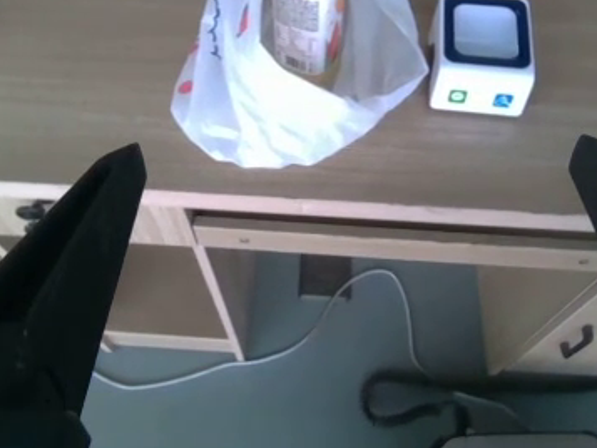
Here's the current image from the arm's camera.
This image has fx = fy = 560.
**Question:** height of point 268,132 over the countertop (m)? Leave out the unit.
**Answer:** 0.060

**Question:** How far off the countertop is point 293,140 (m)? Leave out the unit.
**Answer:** 0.055

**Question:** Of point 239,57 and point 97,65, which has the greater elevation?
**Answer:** point 239,57

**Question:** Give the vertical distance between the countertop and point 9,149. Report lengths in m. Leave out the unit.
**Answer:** 0.000

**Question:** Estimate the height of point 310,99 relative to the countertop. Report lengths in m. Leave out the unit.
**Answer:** 0.100

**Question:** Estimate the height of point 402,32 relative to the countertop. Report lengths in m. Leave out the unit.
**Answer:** 0.064

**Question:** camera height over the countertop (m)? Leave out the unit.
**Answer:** 0.438

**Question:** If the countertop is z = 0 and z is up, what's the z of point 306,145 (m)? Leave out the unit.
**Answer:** 0.050

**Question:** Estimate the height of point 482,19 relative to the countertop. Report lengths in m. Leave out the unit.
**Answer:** 0.062

